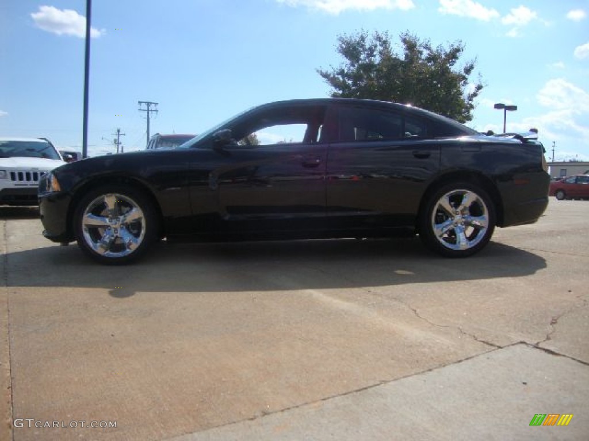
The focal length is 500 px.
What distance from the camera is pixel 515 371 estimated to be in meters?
2.61

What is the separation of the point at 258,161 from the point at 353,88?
790 inches

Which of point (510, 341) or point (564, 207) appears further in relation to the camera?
point (564, 207)

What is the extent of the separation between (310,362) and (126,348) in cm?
108

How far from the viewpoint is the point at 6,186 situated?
8.88 metres

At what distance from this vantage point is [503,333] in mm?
3080

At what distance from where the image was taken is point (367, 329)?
3.15 metres

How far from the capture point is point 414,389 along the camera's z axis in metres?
2.45

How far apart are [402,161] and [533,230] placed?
3091mm

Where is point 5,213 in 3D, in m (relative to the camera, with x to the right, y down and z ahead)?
(-5.83, -0.13, 10.01)

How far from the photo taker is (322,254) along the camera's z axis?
5387mm

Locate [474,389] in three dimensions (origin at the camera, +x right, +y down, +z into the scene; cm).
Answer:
(89, 83, 244)

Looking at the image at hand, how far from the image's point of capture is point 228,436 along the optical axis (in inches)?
82.6

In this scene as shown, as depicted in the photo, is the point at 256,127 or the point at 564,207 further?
the point at 564,207

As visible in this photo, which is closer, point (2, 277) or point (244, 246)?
point (2, 277)

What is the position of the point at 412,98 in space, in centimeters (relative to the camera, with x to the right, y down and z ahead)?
(531, -549, 2228)

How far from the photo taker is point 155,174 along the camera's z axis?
471 cm

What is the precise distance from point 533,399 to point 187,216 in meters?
3.34

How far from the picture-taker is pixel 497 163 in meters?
5.07

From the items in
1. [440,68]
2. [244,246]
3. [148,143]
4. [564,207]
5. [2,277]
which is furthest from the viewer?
[440,68]

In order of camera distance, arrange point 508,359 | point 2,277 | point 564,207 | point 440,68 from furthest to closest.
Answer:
1. point 440,68
2. point 564,207
3. point 2,277
4. point 508,359

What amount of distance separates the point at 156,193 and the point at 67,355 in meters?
2.18

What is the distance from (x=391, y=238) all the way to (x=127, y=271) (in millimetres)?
2668
